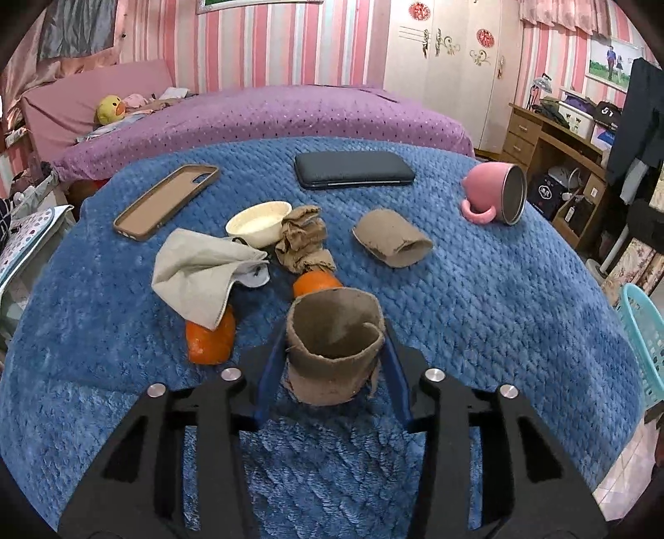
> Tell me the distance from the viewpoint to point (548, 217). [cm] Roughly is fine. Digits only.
144
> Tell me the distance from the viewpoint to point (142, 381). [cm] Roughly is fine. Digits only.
12
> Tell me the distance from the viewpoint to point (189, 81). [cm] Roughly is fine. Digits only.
196
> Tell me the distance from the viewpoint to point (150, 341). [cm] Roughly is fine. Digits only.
14
